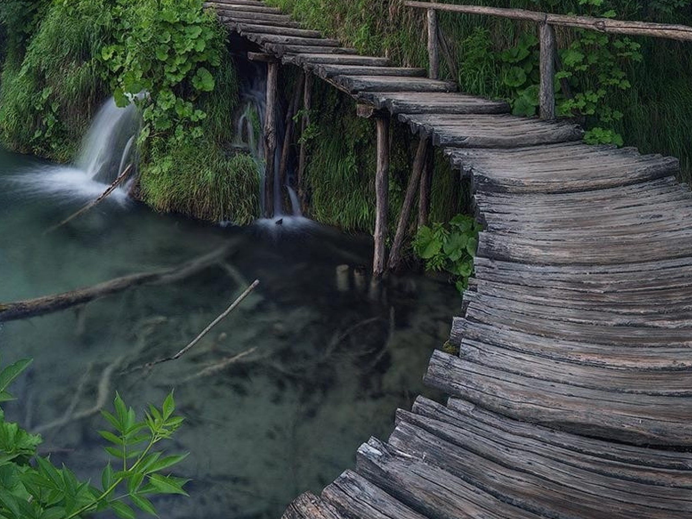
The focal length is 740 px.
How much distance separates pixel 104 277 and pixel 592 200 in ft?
19.1

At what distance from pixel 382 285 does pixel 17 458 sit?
4.92 m

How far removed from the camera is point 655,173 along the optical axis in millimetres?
5974

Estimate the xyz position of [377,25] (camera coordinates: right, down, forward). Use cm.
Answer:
(43, -325, 1027)

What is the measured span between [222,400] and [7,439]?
132 inches

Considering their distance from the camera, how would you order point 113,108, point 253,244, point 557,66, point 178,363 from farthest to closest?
point 113,108, point 253,244, point 557,66, point 178,363

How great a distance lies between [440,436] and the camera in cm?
317

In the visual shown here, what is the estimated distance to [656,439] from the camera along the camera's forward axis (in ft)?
10.2

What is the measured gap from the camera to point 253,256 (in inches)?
373

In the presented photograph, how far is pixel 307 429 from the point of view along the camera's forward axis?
20.5 feet

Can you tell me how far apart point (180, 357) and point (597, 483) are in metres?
5.00

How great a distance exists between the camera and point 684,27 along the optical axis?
582cm

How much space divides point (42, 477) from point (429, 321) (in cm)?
567

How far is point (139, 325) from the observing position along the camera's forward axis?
7746 mm

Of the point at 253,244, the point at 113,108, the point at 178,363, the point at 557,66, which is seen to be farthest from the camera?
the point at 113,108

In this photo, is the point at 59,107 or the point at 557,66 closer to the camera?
the point at 557,66

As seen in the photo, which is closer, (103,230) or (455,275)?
(455,275)

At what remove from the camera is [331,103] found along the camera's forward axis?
10.5m

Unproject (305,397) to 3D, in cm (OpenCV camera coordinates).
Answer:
(-37, 123, 668)

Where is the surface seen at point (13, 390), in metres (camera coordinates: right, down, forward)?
(-3.02, 1.19, 6.66)

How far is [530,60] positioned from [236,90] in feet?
15.6

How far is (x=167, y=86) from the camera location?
10840 millimetres

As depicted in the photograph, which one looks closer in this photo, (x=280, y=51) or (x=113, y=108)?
(x=280, y=51)
